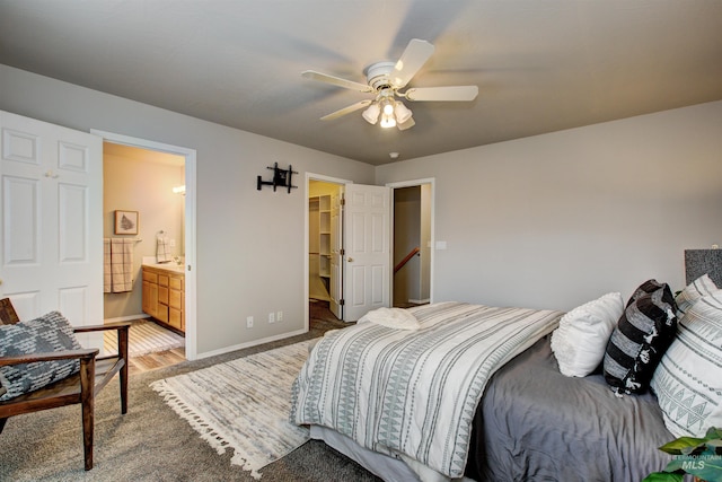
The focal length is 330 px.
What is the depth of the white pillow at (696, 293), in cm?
164.0
